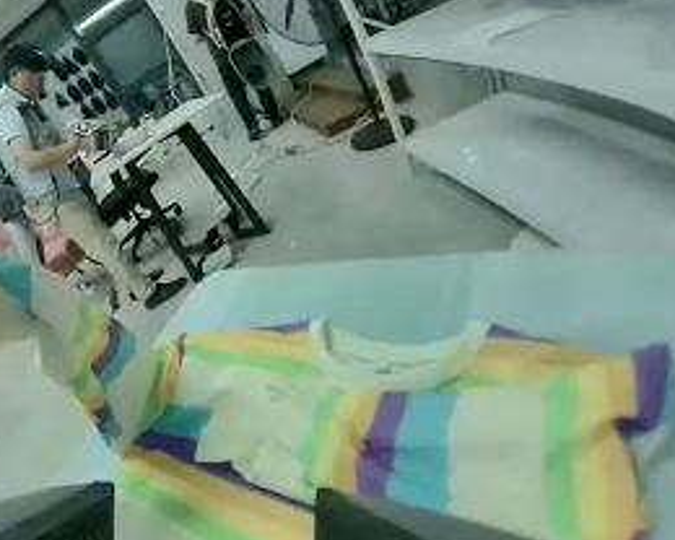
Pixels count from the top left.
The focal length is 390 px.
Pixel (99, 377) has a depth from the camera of 0.312 metres.
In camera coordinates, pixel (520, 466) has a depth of 0.243 metres.
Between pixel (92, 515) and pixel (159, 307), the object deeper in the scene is pixel (159, 307).
